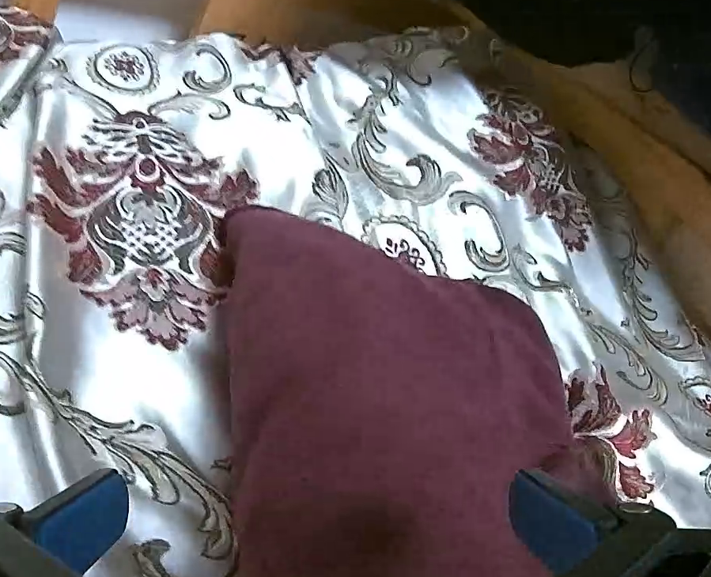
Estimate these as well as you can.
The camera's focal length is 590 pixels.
The camera sees the spot at pixel (x=550, y=547) at a depth of 12 cm.
The 3D distance between the spot at pixel (x=383, y=159) and the spot at pixel (x=550, y=547) comes to 39 cm.
Looking through the camera, the spot at pixel (x=107, y=235) is about 31 cm away.
